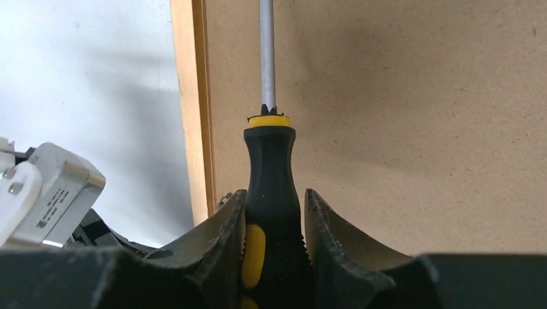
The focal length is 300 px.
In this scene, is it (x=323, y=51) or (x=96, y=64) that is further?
(x=96, y=64)

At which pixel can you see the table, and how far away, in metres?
[75,60], 0.244 metres

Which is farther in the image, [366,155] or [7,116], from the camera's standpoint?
[7,116]

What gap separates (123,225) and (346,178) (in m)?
0.258

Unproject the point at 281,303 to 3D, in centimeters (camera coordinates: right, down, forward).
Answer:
(0.3, 5.3, 10.5)

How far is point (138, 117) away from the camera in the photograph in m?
0.241

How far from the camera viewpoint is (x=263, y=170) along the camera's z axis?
0.124 metres

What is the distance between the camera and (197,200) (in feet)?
0.804

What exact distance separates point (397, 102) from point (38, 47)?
289 millimetres

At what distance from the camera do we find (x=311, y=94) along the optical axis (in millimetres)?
171

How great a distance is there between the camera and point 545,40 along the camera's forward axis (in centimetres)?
11.9

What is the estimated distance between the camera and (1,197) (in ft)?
0.459

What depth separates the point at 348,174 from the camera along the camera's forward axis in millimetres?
183

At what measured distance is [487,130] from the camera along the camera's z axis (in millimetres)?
141

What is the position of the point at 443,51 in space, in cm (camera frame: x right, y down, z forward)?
(7.7, -4.7, 13.5)

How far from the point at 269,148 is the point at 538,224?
146mm

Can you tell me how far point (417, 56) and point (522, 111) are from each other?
53 millimetres

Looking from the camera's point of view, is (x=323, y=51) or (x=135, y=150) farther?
(x=135, y=150)
